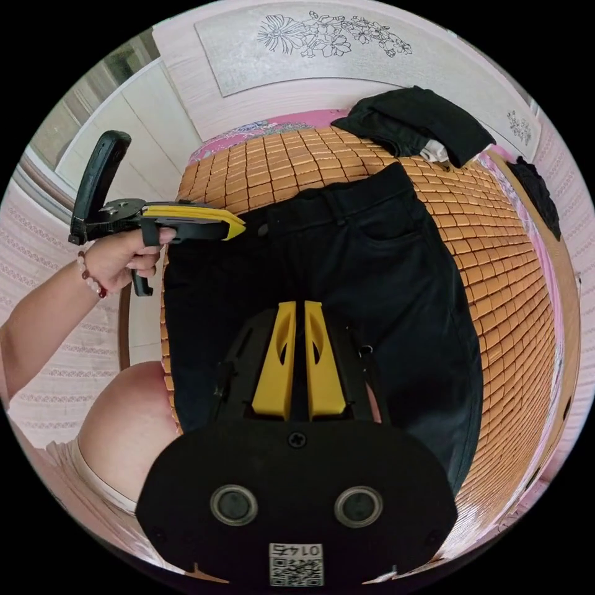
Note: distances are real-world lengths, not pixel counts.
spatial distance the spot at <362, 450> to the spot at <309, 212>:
229 mm
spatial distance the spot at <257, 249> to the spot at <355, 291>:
129 mm
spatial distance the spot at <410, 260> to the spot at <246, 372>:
201 mm
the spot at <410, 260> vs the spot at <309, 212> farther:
The spot at <309, 212>
